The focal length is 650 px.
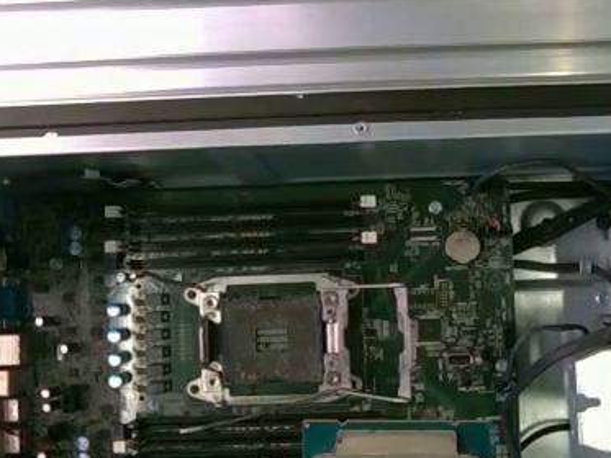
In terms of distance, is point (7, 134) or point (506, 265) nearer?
point (7, 134)

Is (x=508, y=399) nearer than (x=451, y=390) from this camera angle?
Yes

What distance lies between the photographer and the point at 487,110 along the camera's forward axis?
9.25 inches

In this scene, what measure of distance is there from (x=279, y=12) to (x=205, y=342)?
0.213 meters

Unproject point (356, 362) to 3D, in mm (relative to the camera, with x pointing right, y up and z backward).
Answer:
(30, -78, -378)

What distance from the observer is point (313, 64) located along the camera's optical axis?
1.373 feet

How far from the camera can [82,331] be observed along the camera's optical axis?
1.298 ft

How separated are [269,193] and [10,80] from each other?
0.619ft

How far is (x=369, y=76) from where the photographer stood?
0.414m

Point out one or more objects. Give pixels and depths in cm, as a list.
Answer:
- open socket (267, 341): 38.3 cm

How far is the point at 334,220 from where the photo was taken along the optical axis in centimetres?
38.3

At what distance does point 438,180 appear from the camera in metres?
0.383

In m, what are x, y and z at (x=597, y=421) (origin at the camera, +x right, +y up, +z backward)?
(0.134, -0.089, -0.285)

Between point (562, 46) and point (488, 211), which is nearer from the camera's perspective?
point (488, 211)

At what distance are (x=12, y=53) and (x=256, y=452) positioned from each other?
29.8 centimetres

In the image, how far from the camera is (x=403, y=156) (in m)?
0.317

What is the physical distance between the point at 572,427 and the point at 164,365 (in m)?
0.229

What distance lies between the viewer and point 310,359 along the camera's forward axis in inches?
14.89
